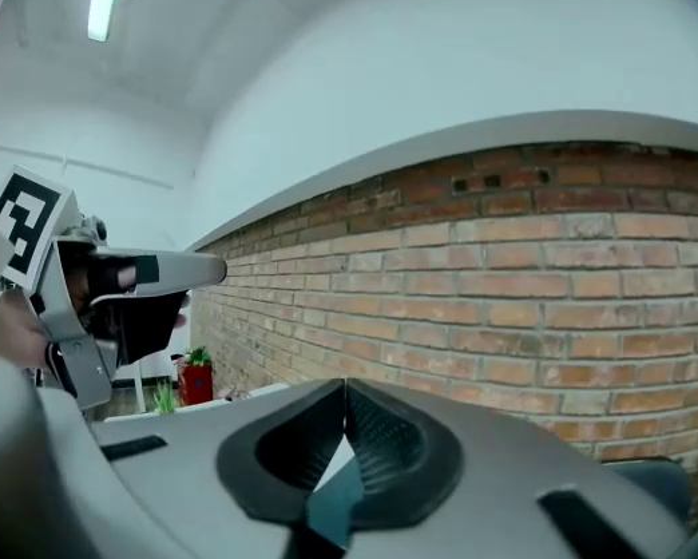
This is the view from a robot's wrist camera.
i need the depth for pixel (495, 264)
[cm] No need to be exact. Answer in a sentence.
Relative to the camera, pixel (495, 264) sits at a depth of 36 cm.

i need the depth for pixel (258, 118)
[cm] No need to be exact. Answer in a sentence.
Relative to the camera, pixel (258, 118) sits at a depth of 83 cm.

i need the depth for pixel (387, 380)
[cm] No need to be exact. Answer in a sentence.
Relative to the camera, pixel (387, 380) sits at a depth of 47 cm.

